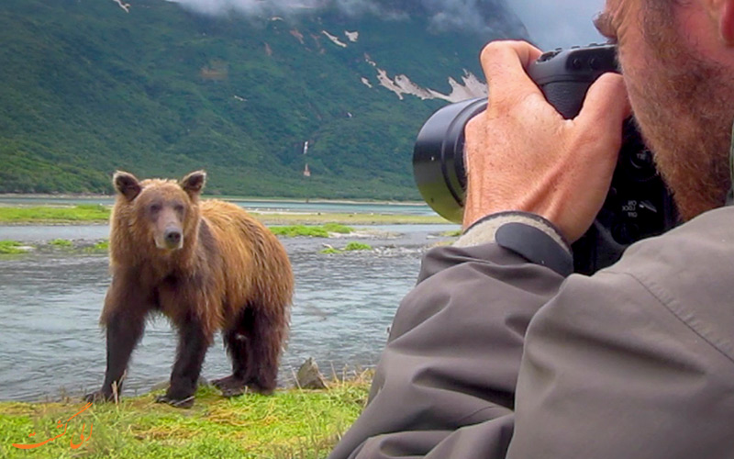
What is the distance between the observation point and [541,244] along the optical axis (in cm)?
112

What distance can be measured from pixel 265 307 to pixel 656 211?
18.5 feet

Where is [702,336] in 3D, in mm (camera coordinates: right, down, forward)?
(240, 76, 598)

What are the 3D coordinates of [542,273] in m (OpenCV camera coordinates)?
(0.22, 0.05, 1.04)

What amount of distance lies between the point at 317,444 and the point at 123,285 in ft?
8.43

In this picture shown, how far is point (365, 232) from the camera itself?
90.4 feet

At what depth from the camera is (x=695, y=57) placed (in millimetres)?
873

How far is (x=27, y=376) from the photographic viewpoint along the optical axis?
6.13m

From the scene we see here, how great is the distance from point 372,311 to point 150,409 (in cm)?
491

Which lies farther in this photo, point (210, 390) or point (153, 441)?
point (210, 390)

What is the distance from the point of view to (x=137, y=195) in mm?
6199

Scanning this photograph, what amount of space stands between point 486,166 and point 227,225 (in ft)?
18.9

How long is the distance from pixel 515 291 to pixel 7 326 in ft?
25.4

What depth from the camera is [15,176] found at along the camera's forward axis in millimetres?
56344

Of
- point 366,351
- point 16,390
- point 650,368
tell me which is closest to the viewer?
point 650,368

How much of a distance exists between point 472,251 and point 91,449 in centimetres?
326

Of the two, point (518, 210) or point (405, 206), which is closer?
point (518, 210)

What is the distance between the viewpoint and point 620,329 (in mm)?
638

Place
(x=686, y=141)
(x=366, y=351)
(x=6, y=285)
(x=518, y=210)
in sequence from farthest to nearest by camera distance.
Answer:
1. (x=6, y=285)
2. (x=366, y=351)
3. (x=518, y=210)
4. (x=686, y=141)

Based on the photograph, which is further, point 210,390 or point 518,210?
point 210,390

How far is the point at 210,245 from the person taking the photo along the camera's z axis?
20.7 ft

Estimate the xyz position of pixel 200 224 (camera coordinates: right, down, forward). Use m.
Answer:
(-1.27, -0.04, 6.37)

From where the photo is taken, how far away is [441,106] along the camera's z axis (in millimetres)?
1714
